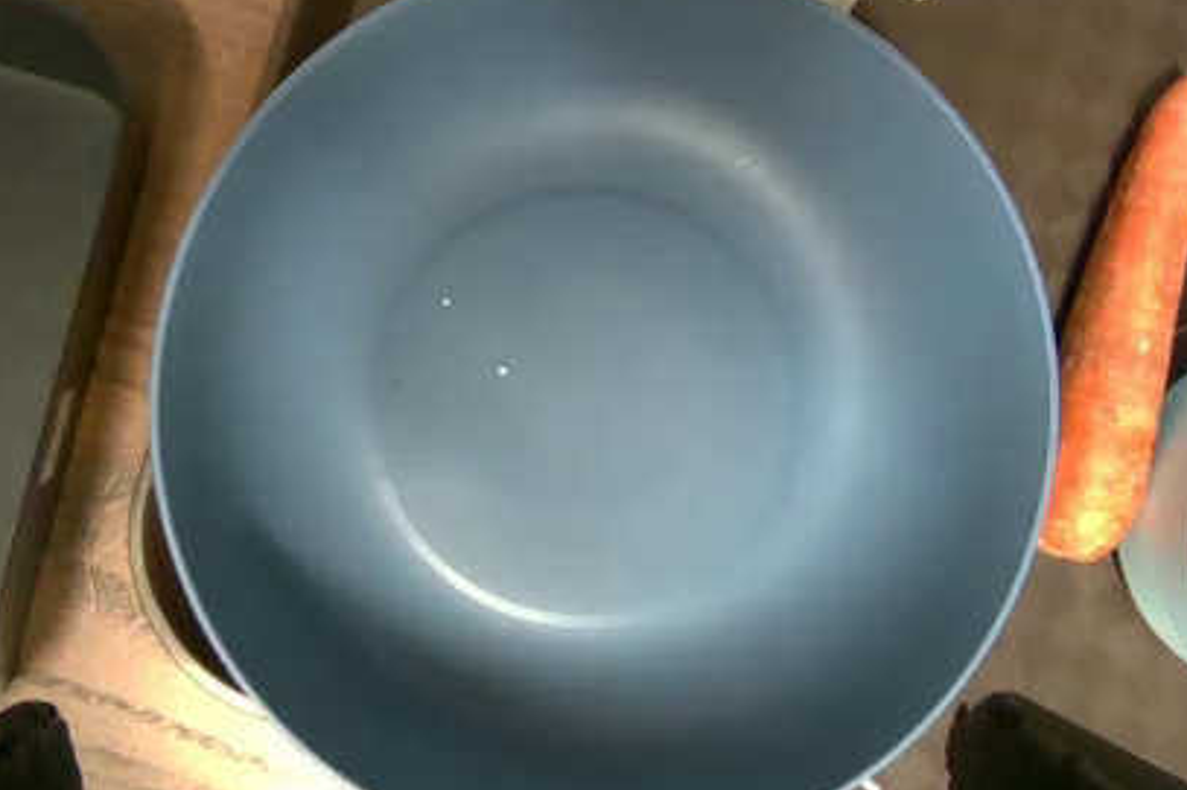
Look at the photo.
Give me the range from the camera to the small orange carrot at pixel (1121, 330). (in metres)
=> 0.243m
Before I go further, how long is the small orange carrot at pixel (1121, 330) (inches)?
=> 5.0in
